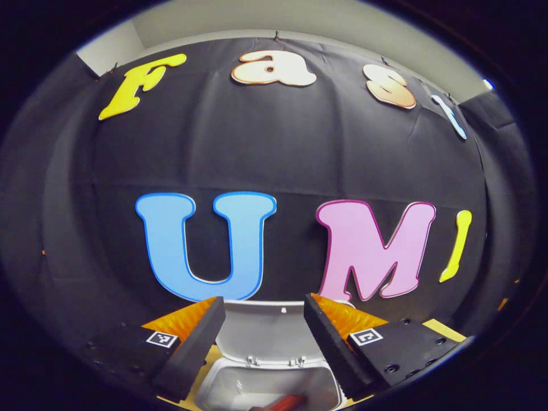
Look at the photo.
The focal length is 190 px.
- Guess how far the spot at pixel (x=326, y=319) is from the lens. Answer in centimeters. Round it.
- Maybe 9 cm.
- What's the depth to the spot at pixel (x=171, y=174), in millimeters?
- It's about 360 mm away.
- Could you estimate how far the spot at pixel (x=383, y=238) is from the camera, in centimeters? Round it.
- The spot at pixel (x=383, y=238) sits about 38 cm away.
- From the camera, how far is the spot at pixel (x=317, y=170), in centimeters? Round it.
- Close to 37 cm.
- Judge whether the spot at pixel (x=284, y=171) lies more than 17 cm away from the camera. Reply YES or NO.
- YES.
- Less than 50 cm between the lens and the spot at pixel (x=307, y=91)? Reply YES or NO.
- YES.
